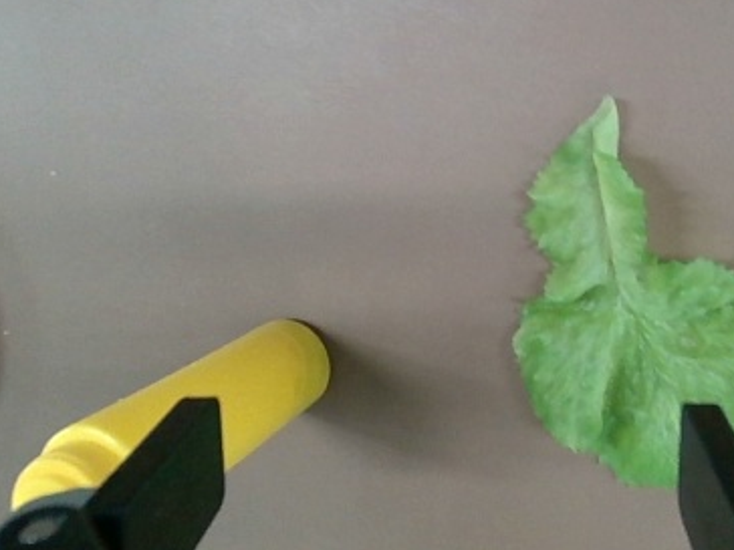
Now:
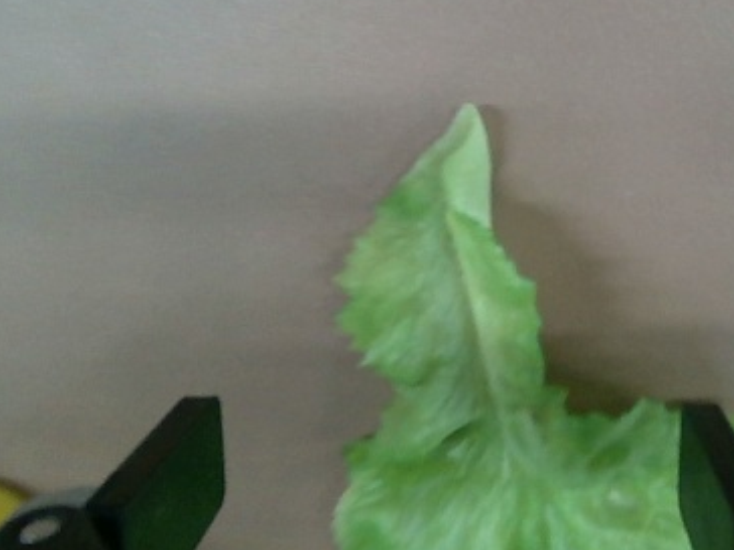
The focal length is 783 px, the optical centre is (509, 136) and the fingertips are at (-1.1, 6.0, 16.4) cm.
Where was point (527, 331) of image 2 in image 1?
[638, 220]
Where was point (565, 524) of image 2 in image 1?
[652, 351]
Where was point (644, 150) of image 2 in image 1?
[710, 127]
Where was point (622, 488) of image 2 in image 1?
[688, 335]
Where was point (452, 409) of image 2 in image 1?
[588, 276]
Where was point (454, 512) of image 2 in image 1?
[587, 337]
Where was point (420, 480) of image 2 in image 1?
[567, 317]
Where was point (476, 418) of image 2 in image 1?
[603, 281]
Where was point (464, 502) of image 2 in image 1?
[593, 332]
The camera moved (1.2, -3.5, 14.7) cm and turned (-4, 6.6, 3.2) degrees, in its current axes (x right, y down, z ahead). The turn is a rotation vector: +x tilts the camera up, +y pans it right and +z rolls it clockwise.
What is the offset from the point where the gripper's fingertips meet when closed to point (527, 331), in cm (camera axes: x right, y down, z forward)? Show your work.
In image 1: (638, 220)
Lens distortion: small
Corrected for the turn = (638, 220) rotated by (4, -6.6, -3.2) degrees = (549, 160)
Shift in y = 160 - 331 = -171 px
Pixels from centre = 160 - 136 = 24 px
Depth = (focal length × move down - pixels from centre × move ahead) / shift = (783 × (-3.5) - 24 × 14.7) / (-171) = (-2740.5 - 352.8) / (-171) = -3093.3 / (-171) = 18.1 cm
Right of the camera = (x - centre x) × depth / focal length = (527 - 509) × 18.1 / 783 = 0.4 cm
Down from the camera = (y - centre y) × depth / focal length = (331 - 136) × 18.1 / 783 = 4.5 cm
Offset = (right, down, depth) - fingertips = (0.4, 4.5, 18.1) - (-1.1, 6.0, 16.4) = (1.5, -1.5, 1.7) cm
Between the fingers? no
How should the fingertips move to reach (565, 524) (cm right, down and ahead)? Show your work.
In image 1: (652, 351)
Lens distortion: small
Corrected for the turn = (652, 351) rotated by (4, -6.6, -3.2) degrees = (569, 285)
Shift in y = 285 - 524 = -239 px
Pixels from centre = 285 - 136 = 149 px
Depth = (focal length × move down - pixels from centre × move ahead) / shift = (783 × (-3.5) - 149 × 14.7) / (-239) = (-2740.5 - 2190.3) / (-239) = -4930.8 / (-239) = 20.6 cm
Right of the camera = (x - centre x) × depth / focal length = (565 - 509) × 20.6 / 783 = 1.5 cm
Down from the camera = (y - centre y) × depth / focal length = (524 - 136) × 20.6 / 783 = 10.2 cm
Offset = (right, down, depth) - fingertips = (1.5, 10.2, 20.6) - (-1.1, 6.0, 16.4) = (2.6, 4.2, 4.2) cm
Between the fingers? no
